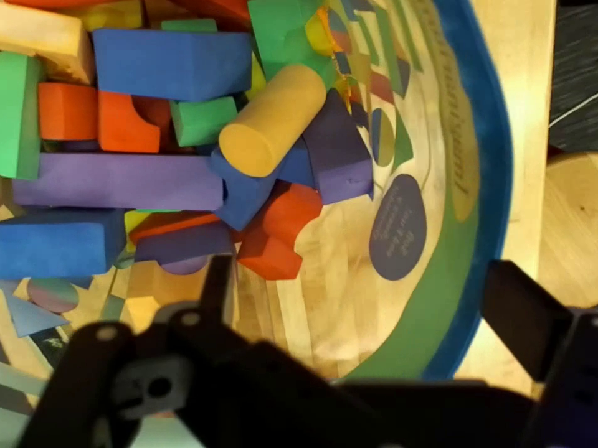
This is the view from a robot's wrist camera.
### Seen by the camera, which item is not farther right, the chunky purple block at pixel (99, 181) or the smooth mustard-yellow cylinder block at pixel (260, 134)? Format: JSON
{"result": "the chunky purple block"}

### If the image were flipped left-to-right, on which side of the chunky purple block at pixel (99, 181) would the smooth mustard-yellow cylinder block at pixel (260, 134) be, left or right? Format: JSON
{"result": "left"}

